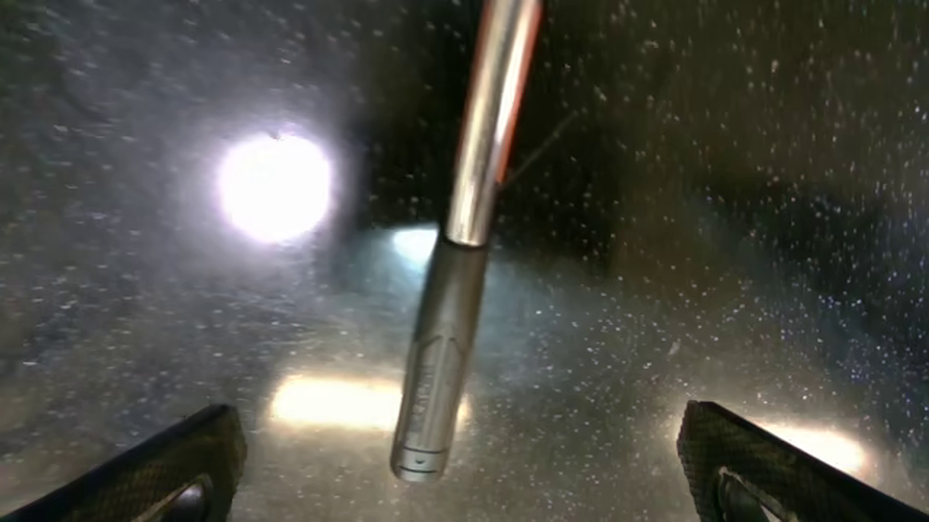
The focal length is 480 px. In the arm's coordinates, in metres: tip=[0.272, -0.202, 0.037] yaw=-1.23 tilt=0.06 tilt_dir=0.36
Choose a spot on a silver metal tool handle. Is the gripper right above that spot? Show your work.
Silver metal tool handle: at (442, 290)
Going straight down, the gripper lands at: (464, 346)
Offset right in the image: about -0.006 m
Offset up in the image: about 0.014 m
Image right, in the arm's axes = (cos(yaw), sin(yaw)) = (cos(-1.23), sin(-1.23)) = (0.334, -0.942)
Image up, in the arm's axes = (-sin(yaw), cos(yaw)) = (0.942, 0.334)
Move = offset right * image right + offset up * image up = -0.006 * (0.334, -0.942) + 0.014 * (0.942, 0.334) = (0.011, 0.010) m
Target = tip + move = (0.272, -0.202) + (0.011, 0.010) = (0.283, -0.192) m
Distance to move = sqrt(0.011^2 + 0.010^2) = 0.015 m
Lined up (within 0.02 m)? 0.015 < 0.02, so yes
